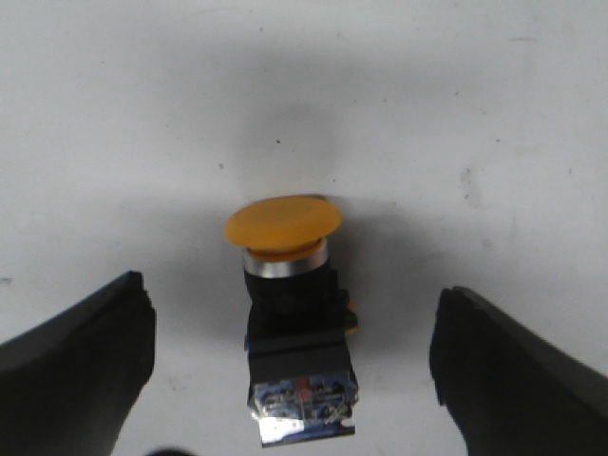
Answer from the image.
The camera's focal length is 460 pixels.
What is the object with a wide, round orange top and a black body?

It looks like a mushroom-head push button.

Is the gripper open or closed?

It is open.

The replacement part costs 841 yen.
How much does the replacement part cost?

841 yen

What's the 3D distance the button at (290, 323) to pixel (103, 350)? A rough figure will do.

7 centimeters

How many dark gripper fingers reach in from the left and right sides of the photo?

There are two dark gripper fingers.

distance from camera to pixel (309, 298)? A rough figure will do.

15 centimeters

